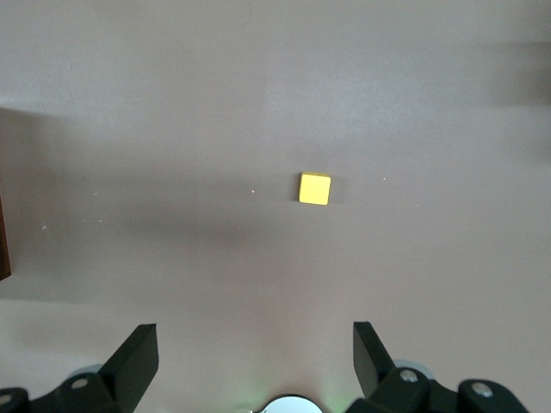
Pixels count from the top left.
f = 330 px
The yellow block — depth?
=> 23.1 inches
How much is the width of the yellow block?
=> 2.0 inches
